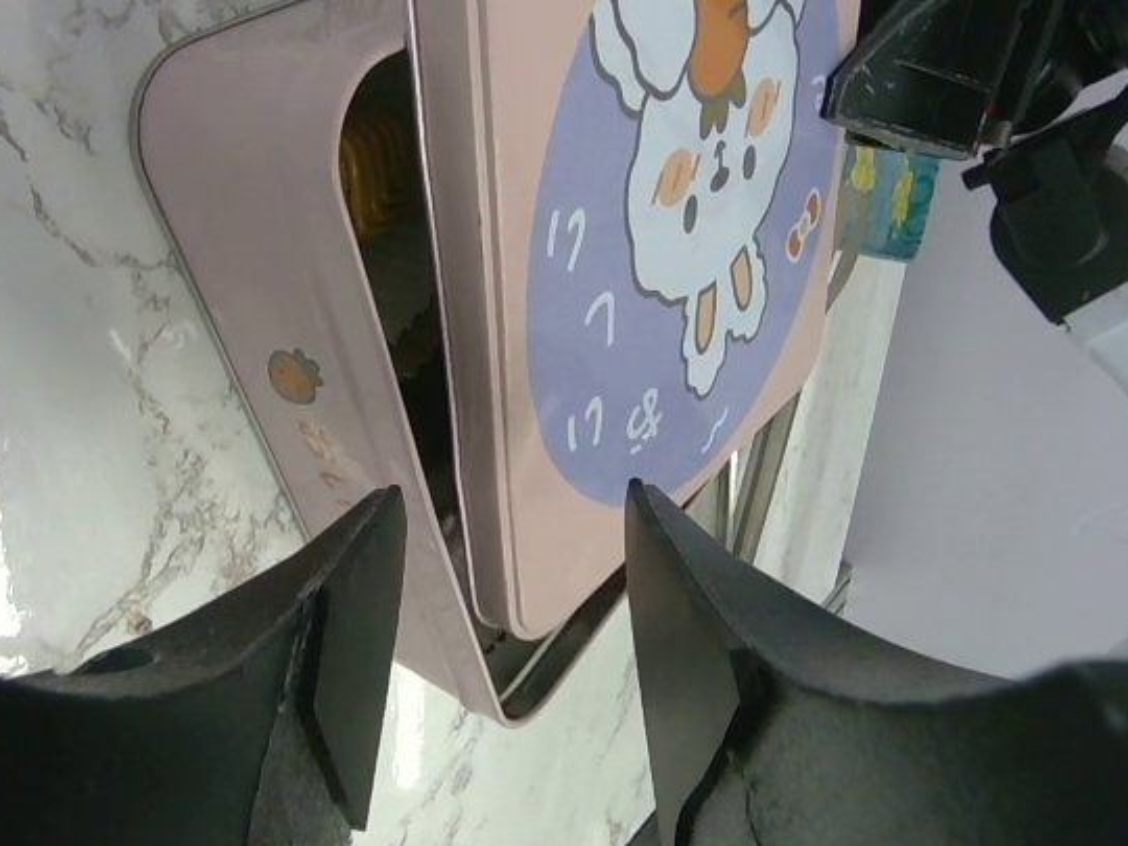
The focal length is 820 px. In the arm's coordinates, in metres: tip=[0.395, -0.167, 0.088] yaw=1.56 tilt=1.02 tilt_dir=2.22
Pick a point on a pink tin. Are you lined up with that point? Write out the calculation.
Pink tin: pixel (491, 197)
Going straight down, the gripper lands at: (344, 449)
Error right in the image ≈ 0.007 m
Error up in the image ≈ 0.054 m
Image right, in the arm's axes = (cos(yaw), sin(yaw)) = (cos(1.56), sin(1.56)) = (0.011, 1.000)
Image up, in the arm's axes = (-sin(yaw), cos(yaw)) = (-1.000, 0.011)
Move = error right × image right + error up × image up = 0.007 × (0.011, 1.000) + 0.054 × (-1.000, 0.011) = (-0.054, 0.008) m
New position = tip + move = (0.395, -0.167) + (-0.054, 0.008) = (0.341, -0.159) m
Length of the move = √((-0.054)² + 0.008²) = 0.055 m
Lined up (within 0.02 m)? 0.055 ≥ 0.02, so no
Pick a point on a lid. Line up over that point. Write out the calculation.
Lid: pixel (625, 57)
Going straight down, the gripper lands at: (344, 449)
Error right in the image ≈ 0.046 m
Error up in the image ≈ 0.079 m
Image right, in the arm's axes = (cos(yaw), sin(yaw)) = (cos(1.56), sin(1.56)) = (0.011, 1.000)
Image up, in the arm's axes = (-sin(yaw), cos(yaw)) = (-1.000, 0.011)
Move = error right × image right + error up × image up = 0.046 × (0.011, 1.000) + 0.079 × (-1.000, 0.011) = (-0.078, 0.047) m
New position = tip + move = (0.395, -0.167) + (-0.078, 0.047) = (0.317, -0.120) m
Length of the move = √((-0.078)² + 0.047²) = 0.091 m
Lined up already (within 0.02 m)? 0.091 ≥ 0.02, so no
